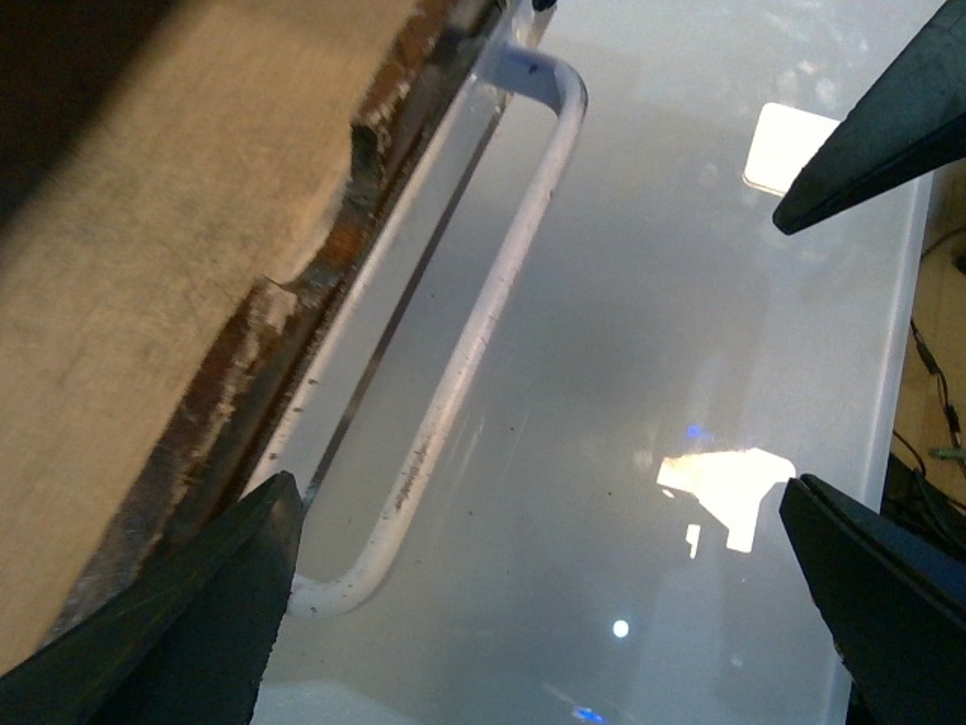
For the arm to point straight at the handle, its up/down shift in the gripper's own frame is 2.1 in up.
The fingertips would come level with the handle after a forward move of 4.9 in.
